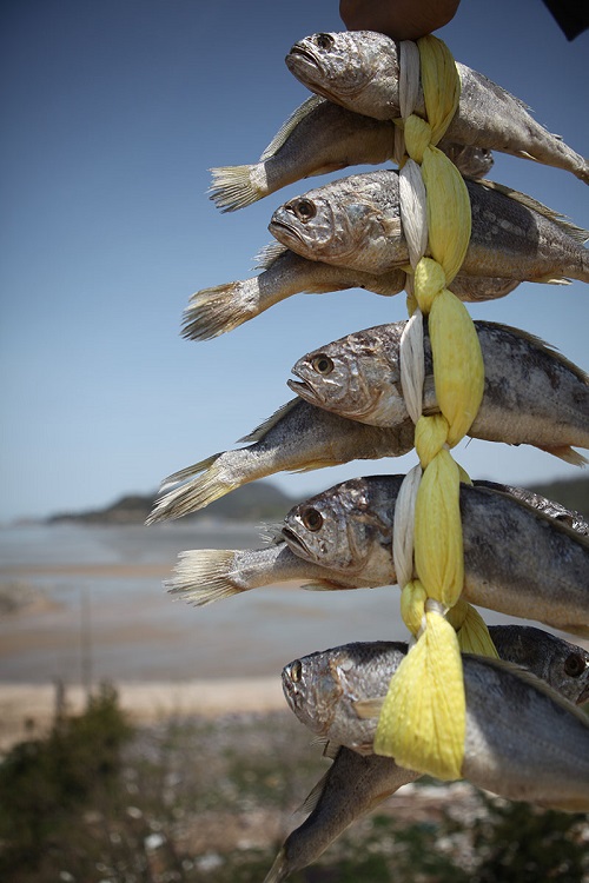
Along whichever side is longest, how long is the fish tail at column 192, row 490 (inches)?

2.0

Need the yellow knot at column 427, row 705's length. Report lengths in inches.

2.9

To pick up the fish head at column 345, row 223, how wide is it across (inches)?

1.8

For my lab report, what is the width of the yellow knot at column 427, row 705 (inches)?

1.5

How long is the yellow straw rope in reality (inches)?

13.9

